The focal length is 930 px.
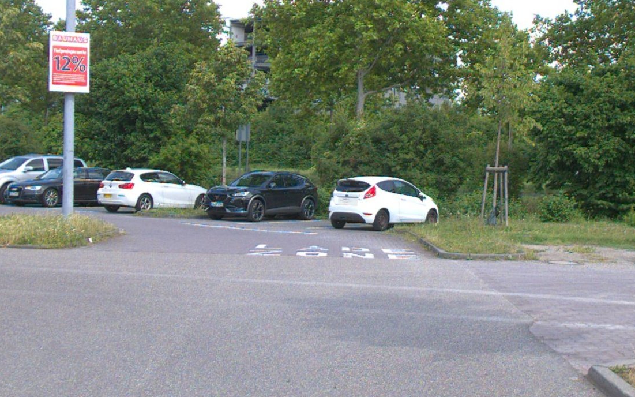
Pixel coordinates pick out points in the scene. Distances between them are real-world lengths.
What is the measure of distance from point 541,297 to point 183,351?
16.3 ft

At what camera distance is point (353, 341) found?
26.6 ft

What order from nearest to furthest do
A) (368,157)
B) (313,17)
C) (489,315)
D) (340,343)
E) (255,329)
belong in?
(340,343)
(255,329)
(489,315)
(368,157)
(313,17)

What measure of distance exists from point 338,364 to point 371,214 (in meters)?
18.2

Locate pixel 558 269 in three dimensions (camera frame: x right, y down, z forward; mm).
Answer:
(3817, 1067, 14658)

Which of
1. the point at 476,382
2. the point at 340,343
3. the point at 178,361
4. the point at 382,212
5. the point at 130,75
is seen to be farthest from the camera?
the point at 130,75

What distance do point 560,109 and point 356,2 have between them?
15031mm

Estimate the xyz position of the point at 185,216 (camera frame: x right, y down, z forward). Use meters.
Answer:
(-4.13, 0.53, 29.38)

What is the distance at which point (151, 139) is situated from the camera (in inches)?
1706

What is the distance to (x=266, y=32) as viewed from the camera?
45.7m

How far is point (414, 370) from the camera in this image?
700cm

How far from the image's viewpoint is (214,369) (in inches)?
279

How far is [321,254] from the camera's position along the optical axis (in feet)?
55.1

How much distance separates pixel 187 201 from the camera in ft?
108

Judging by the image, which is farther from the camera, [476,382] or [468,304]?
[468,304]

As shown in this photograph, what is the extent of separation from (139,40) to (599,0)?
2639 cm

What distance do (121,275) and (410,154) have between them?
23.5m

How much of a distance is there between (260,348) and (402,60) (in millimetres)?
37391

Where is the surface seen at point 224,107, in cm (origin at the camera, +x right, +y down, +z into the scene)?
(-318, -298, 3197)

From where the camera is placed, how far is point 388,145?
118ft

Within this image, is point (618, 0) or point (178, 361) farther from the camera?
point (618, 0)

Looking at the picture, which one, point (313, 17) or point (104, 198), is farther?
point (313, 17)

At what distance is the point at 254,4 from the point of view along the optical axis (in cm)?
4606
